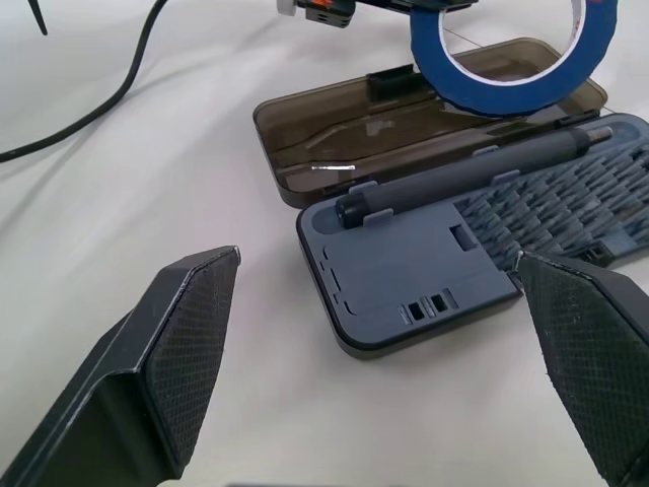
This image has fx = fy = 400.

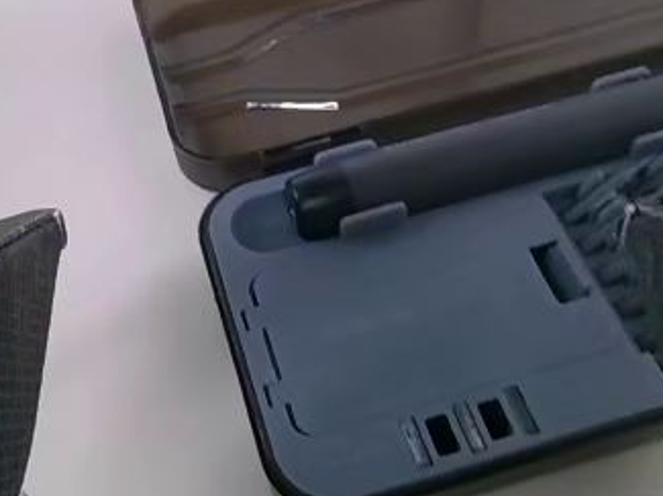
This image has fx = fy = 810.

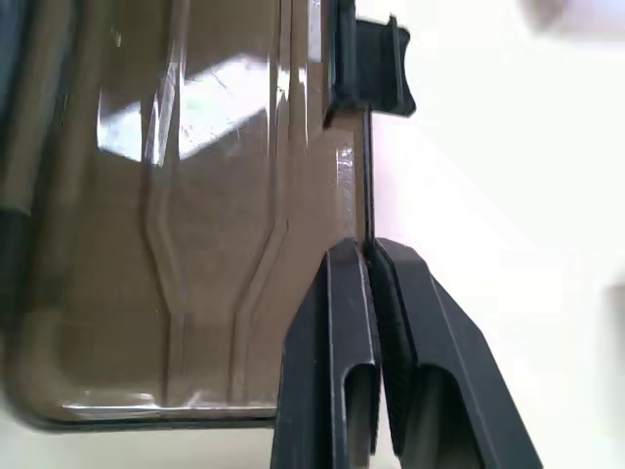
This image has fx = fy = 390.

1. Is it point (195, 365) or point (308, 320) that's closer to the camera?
Point (308, 320) is closest.
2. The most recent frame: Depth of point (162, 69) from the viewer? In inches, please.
It's roughly 4.9 inches from the lens.
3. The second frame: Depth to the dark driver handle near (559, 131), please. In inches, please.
Approximately 7.7 inches.
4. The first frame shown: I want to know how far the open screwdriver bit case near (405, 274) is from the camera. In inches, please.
It's about 7.1 inches away.
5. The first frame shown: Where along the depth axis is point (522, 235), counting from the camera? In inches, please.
Its depth is about 7.4 inches.
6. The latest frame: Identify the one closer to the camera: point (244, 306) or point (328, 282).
It looks like point (328, 282) is nearer.
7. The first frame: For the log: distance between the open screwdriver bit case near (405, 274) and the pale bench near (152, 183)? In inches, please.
Roughly 6.3 inches in a straight line.
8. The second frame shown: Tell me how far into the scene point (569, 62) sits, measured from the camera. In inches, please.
About 9.3 inches.
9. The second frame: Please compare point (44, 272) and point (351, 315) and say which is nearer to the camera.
Pretty sure it's point (44, 272).
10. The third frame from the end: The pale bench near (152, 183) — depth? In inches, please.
9.5 inches or so.
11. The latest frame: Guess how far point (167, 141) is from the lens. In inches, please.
Looks like 4.7 inches.
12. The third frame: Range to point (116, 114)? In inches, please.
I'd say 4.7 inches.
